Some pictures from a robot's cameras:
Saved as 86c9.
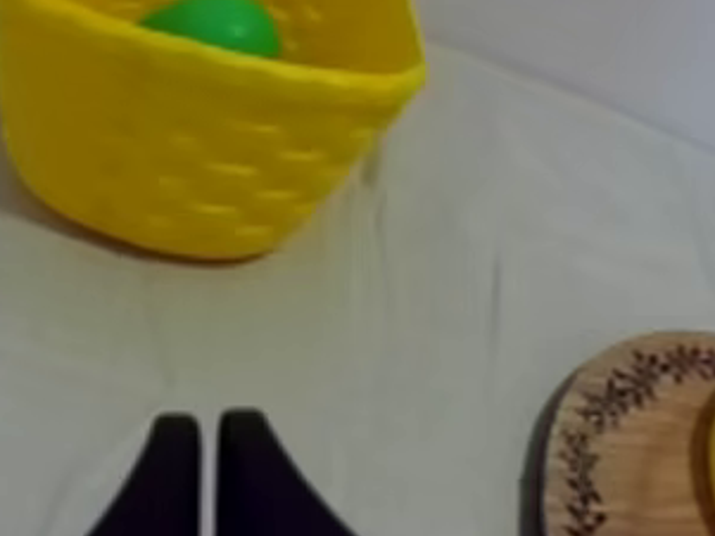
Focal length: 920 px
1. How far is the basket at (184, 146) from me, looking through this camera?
Roughly 14.3 inches
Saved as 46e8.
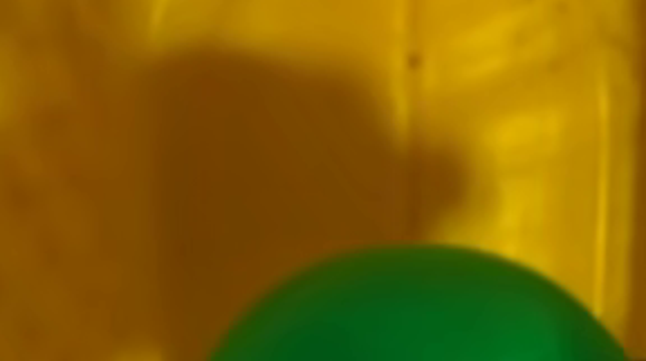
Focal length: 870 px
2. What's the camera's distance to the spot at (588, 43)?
Roughly 7.9 inches
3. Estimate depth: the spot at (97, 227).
Roughly 7.4 inches
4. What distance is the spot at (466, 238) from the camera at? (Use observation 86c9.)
Roughly 20.6 inches
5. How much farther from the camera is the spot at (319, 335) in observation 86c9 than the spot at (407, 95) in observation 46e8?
8.5 inches
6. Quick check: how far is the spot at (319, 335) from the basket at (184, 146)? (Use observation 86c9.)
Roughly 4.4 inches
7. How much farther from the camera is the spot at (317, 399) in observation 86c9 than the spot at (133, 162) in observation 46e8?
7.5 inches
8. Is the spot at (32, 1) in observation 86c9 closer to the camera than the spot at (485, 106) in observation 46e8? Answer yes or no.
No
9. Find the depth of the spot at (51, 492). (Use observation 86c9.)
Roughly 12.1 inches
